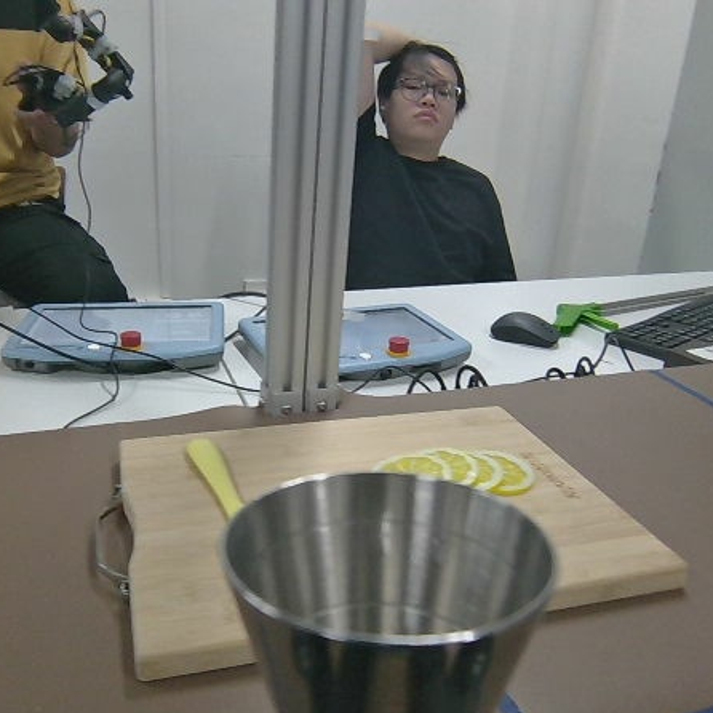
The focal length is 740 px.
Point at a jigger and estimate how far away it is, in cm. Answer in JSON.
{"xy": [394, 592], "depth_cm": 14.1}
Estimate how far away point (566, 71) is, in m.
2.415
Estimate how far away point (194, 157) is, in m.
2.401
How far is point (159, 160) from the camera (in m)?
2.364
